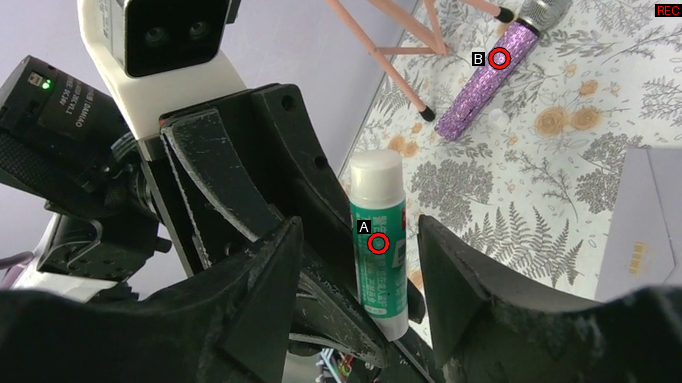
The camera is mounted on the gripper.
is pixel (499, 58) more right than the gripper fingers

yes

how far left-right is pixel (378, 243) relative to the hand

0.007 metres to the right

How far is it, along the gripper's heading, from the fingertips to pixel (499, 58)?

0.372 metres

